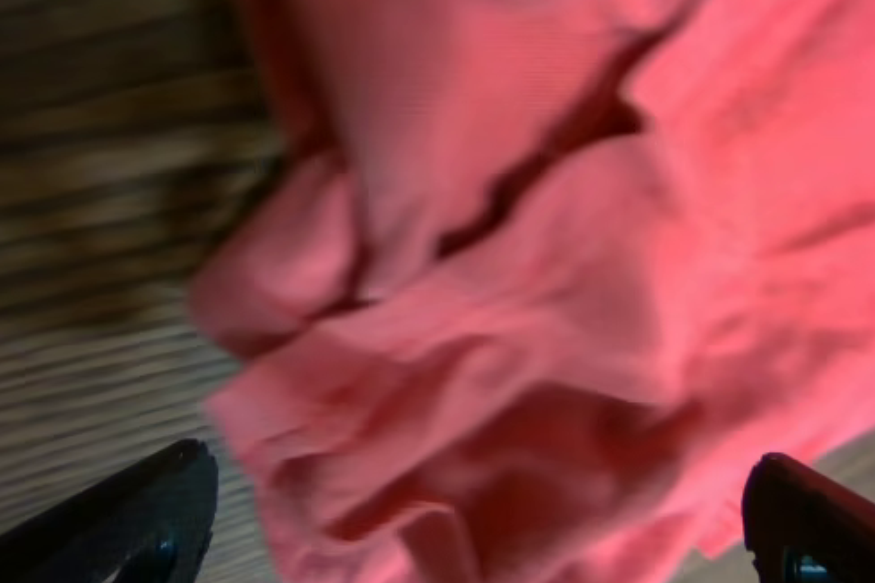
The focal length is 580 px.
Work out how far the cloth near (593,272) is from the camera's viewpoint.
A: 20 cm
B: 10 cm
B: 10 cm

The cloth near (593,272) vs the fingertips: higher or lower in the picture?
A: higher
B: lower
A: higher

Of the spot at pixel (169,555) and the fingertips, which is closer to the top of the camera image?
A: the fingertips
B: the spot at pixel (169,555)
A: the fingertips

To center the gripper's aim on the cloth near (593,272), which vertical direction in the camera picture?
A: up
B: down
A: up

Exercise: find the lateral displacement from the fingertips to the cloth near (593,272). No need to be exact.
Right by 2 cm

